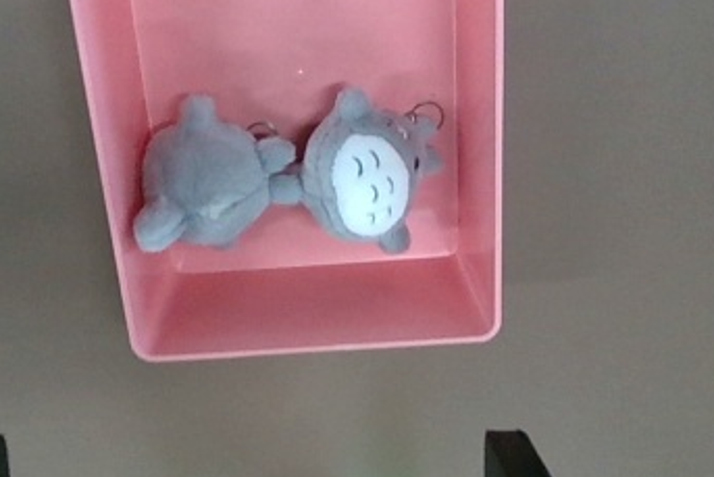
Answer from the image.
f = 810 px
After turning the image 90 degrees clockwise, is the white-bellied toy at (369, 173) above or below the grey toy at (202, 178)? Below
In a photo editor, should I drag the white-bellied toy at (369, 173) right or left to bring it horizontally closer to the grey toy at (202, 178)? Left
